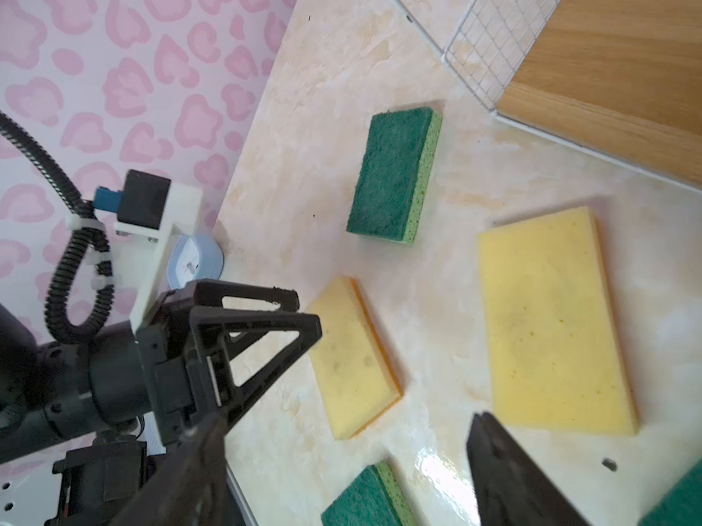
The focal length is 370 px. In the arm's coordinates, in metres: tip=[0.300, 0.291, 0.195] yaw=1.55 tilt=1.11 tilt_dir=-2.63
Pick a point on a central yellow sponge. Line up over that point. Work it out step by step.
Central yellow sponge: pixel (556, 323)
Going straight down, the gripper lands at: (561, 414)
Gap right in the image: about 0.007 m
Gap up in the image: about 0.044 m
Image right, in the arm's axes = (cos(yaw), sin(yaw)) = (cos(1.55), sin(1.55)) = (0.021, 1.000)
Image up, in the arm's axes = (-sin(yaw), cos(yaw)) = (-1.000, 0.021)
Move = gap right * image right + gap up * image up = 0.007 * (0.021, 1.000) + 0.044 * (-1.000, 0.021) = (-0.044, 0.008) m
New position = tip + move = (0.300, 0.291) + (-0.044, 0.008) = (0.256, 0.299) m
Distance to move = sqrt((-0.044)^2 + 0.008^2) = 0.045 m
Already lined up (within 0.02 m)? 0.045 >= 0.02, so no
